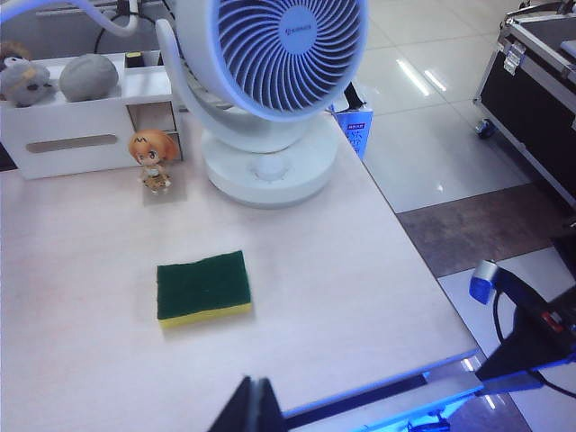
Along the gripper's forward direction, how far do the fingertips have left to the white fan seen at <270, 64>? Answer: 395 millimeters
Would a 200 millimeters advance of the TCP along its approach vector fall short of the cleaning sponge seen at <202, 288>? Answer: Yes
How much do the fingers need to go left or right to get in line with the cleaning sponge seen at <202, 288>? Answer: 100 millimeters left
up/down in my cam frame to face the white fan seen at <270, 64> Answer: Up
